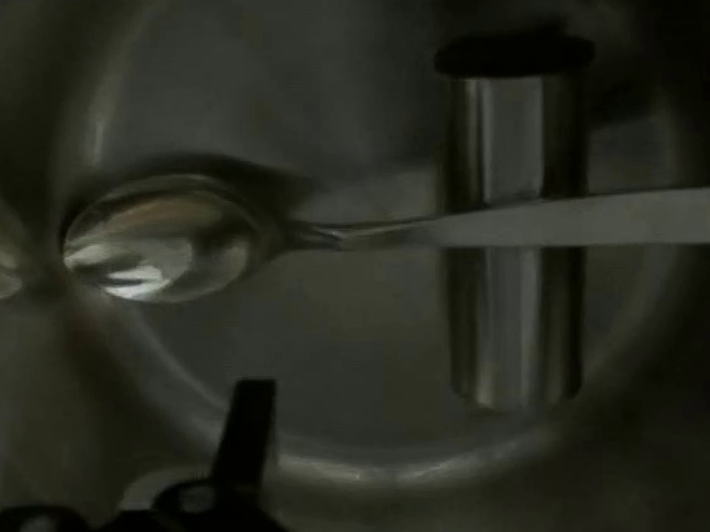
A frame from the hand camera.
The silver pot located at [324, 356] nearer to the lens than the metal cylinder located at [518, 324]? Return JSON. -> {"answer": false}
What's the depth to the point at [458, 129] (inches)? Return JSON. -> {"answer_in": 7.6}
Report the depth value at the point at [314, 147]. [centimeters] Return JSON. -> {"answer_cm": 22.1}
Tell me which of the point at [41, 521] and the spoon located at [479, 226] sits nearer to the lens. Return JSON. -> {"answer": "point at [41, 521]"}
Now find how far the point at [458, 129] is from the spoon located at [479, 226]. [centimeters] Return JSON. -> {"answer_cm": 2.1}
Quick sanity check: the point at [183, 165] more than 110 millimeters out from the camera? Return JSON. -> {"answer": true}
